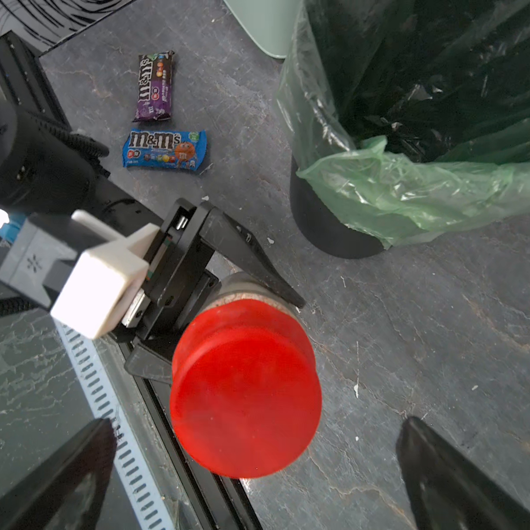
1. Suppose two grippers wait at opposite side edges of the image. Which one, left or right, has the longer reach to the blue candy packet at (174, 149)?
right
2. If the robot shifts sideways to the camera's right, does it go toward or away from the blue candy packet at (174, 149)?
away from
